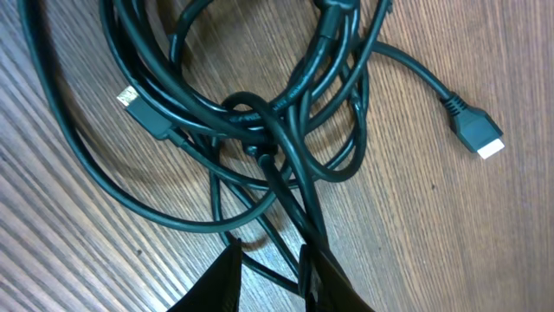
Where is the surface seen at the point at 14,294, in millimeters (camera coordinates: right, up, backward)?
(-139, -74, -149)

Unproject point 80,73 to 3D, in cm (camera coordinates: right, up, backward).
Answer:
(-8.8, 3.7, -12.6)

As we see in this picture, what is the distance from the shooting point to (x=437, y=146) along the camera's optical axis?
0.184m

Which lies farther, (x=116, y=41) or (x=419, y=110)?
(x=419, y=110)

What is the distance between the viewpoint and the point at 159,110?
11.3 centimetres

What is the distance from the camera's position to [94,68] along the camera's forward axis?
127 mm

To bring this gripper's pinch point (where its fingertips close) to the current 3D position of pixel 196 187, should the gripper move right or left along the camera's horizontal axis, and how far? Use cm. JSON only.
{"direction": "left", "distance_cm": 4.3}

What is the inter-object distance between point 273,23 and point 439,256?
208 mm

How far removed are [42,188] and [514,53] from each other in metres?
0.282

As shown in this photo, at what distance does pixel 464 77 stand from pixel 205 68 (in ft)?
0.514

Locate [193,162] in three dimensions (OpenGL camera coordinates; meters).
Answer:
(-0.043, -0.004, -0.151)

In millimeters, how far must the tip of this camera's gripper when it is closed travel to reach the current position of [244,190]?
68

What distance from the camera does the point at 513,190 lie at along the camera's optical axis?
0.213 metres

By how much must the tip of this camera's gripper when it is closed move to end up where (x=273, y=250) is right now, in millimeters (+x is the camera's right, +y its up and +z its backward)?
(0, -25, -84)

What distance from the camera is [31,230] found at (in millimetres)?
141

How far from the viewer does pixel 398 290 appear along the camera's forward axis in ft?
0.710

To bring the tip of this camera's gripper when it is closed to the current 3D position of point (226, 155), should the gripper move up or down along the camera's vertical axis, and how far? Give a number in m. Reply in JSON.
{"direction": "up", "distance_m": 0.035}

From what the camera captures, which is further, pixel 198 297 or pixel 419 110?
pixel 419 110

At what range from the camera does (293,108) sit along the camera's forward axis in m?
0.113

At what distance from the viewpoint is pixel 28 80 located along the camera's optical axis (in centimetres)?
12.3

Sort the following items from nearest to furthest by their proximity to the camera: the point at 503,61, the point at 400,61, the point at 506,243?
the point at 400,61 → the point at 503,61 → the point at 506,243

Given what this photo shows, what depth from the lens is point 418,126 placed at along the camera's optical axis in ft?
0.578

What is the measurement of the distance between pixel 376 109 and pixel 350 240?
0.089 metres

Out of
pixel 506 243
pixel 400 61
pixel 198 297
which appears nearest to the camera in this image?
pixel 198 297

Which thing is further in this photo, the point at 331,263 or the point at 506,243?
the point at 506,243

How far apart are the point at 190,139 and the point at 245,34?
0.190ft

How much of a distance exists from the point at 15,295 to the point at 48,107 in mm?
106
